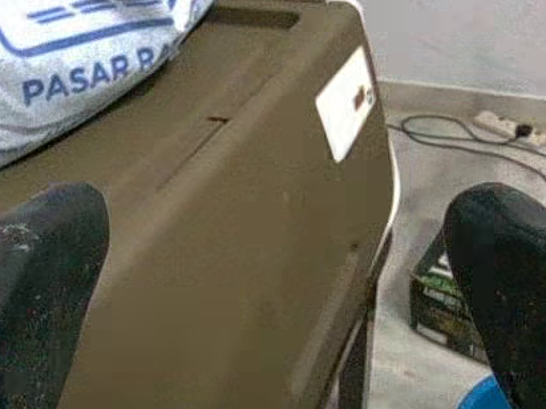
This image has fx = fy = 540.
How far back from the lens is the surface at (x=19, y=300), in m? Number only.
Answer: 0.063
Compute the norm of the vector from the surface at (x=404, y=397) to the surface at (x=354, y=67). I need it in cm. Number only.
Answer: 68.1
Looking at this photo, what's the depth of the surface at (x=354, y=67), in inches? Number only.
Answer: 15.5
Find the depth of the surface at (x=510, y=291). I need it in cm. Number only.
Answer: 8.3
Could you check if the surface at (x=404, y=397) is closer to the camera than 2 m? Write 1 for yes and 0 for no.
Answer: 1
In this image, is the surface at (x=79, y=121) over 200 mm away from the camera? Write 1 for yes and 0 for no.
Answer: 1
